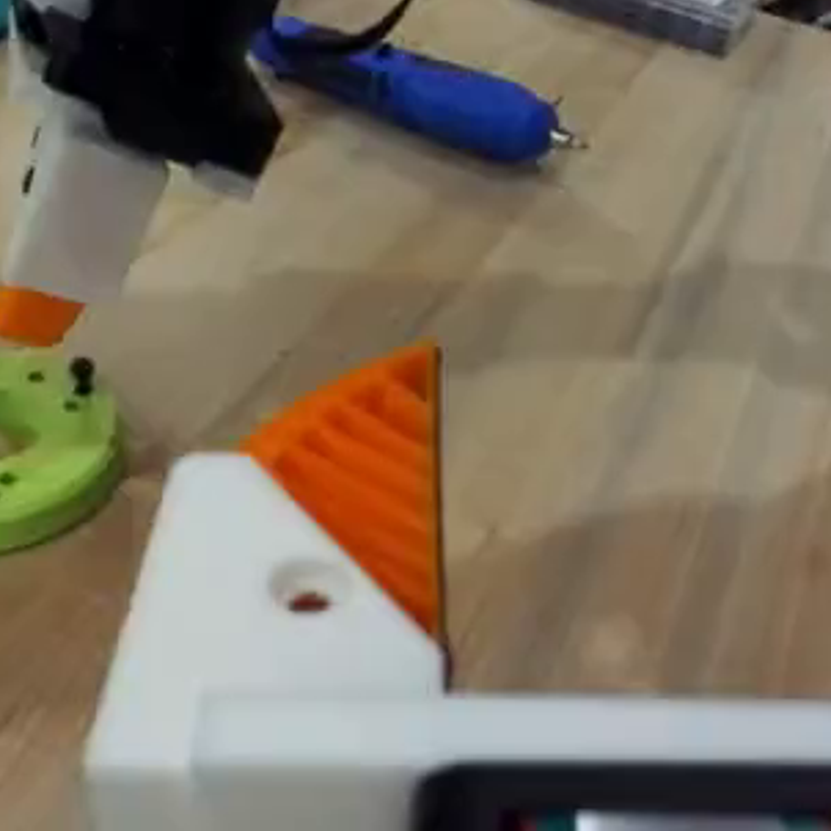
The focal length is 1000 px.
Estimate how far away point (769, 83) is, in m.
0.780
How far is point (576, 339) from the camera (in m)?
0.478
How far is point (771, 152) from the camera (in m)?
0.680
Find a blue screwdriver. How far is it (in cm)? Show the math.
Position in the image: (444, 100)
Edges: (405, 128), (428, 58)
Apparent span = √((428 − 405)² + (128 − 58)²) = 74 px
Actual span ≈ 4.4 cm
Distance = focal length × actual span / apparent span = 1000 × 4.4 / 74 = 59.5 cm
